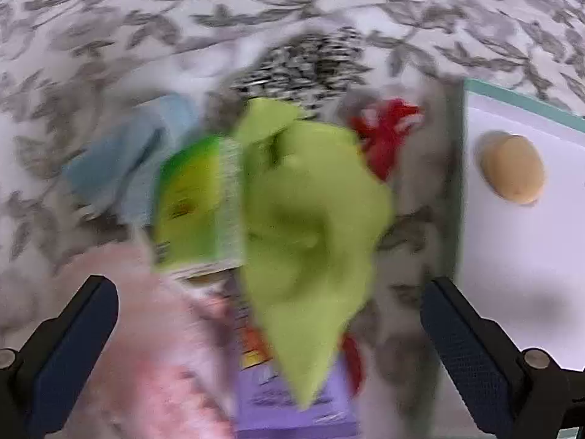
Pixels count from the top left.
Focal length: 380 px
Prompt: Which of the two, the green wipes packet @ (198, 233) or the green cloth @ (317, 211), is physically smaller?
(A) the green wipes packet
(B) the green cloth
Response: A

Prompt: To place the green cloth @ (317, 211) at the green wipes packet, which direction across the image would it travel, left or right?
(A) right
(B) left
Response: B

